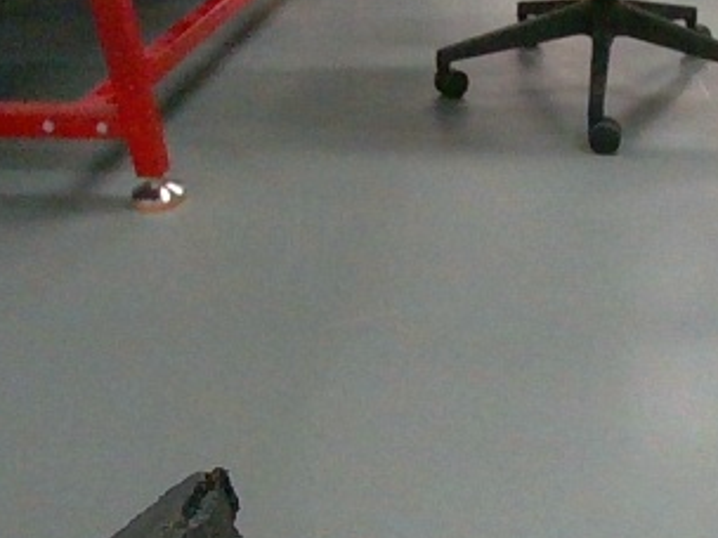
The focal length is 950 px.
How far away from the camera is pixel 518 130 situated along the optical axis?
5.383ft

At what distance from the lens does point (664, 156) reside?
4.958 feet

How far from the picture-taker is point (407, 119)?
5.668 ft

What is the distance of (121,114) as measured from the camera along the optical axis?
1.420m

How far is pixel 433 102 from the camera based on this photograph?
5.872 ft

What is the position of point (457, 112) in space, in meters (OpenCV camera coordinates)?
(0.183, -0.291, 1.735)

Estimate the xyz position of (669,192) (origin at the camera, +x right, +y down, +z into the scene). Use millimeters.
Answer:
(479, -120, 1400)

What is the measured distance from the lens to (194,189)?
1.532 metres

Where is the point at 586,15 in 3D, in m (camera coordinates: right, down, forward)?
(0.420, -0.472, 1.696)

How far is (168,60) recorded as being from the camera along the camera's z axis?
1.651 m

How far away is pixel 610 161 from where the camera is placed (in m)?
1.508

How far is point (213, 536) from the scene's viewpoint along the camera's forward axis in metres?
0.099
